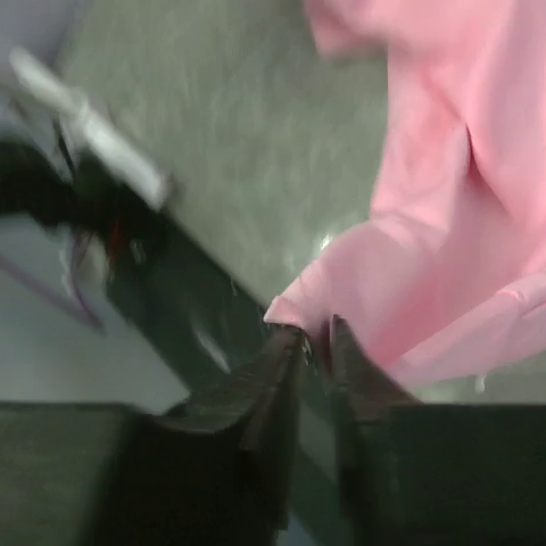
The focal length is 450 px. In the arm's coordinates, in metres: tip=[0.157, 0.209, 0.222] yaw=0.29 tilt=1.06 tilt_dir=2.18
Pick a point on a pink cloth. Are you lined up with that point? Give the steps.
Pink cloth: pixel (514, 233)
Spot straight below the gripper: (472, 319)
Error right in the picture ≈ 0.035 m
Error up in the picture ≈ 0.058 m
Picture right, in the arm's axes = (cos(yaw), sin(yaw)) = (cos(0.29), sin(0.29)) = (0.958, 0.286)
Picture up, in the arm's axes = (-sin(yaw), cos(yaw)) = (-0.286, 0.958)
Move = error right × picture right + error up × picture up = 0.035 × (0.958, 0.286) + 0.058 × (-0.286, 0.958) = (0.017, 0.066) m
Target = tip + move = (0.157, 0.209) + (0.017, 0.066) = (0.174, 0.275) m
Length of the move = √(0.017² + 0.066²) = 0.068 m
Lined up (within 0.02 m)? 0.068 ≥ 0.02, so no
